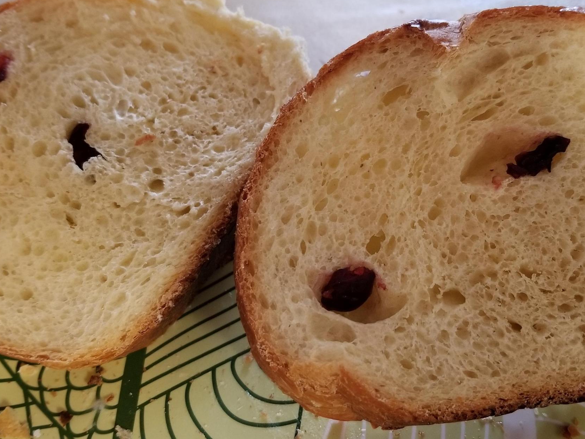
Estimate the distance from the camera to the point at (440, 205). Round it.
Answer:
6 inches
Need depth of the dark dried fruit piece @ (538, 157) from the camera. Round it.
Answer:
6 inches
the depth at the sourdough bun half @ (500, 222)? Round it.
Answer:
6 inches
Is the point at (427, 117) more than 2.6 inches from where the picture was taken? Return a boolean.
Answer:
true
What depth would a depth sensor at the camera report for the point at (579, 227)? Round it.
Answer:
6 inches
